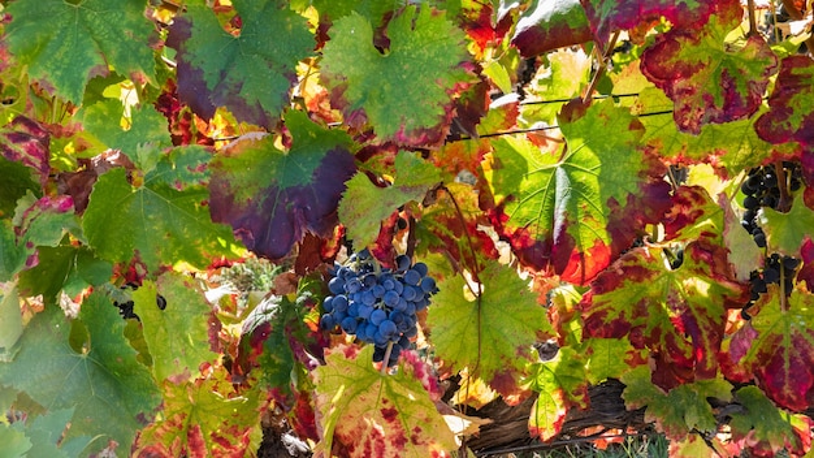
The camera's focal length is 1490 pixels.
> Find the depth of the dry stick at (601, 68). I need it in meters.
1.27 metres.
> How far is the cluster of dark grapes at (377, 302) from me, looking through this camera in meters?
1.26 metres.
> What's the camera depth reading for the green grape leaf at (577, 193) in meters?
1.22 metres.
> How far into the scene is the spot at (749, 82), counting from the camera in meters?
1.21 metres.
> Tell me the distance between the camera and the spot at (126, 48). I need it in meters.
1.21 metres.
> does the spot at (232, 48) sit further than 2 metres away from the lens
No.
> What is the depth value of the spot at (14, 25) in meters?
1.21 metres.
